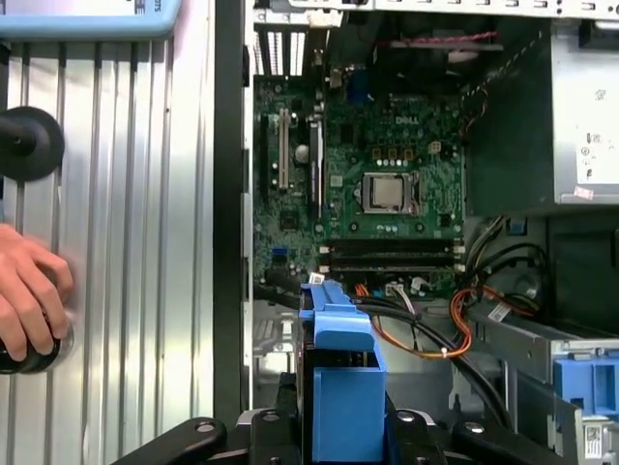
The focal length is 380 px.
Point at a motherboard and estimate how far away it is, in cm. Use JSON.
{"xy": [358, 176], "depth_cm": 42.7}
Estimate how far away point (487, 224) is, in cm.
44.5
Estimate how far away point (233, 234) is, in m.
0.264
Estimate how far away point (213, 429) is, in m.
0.101
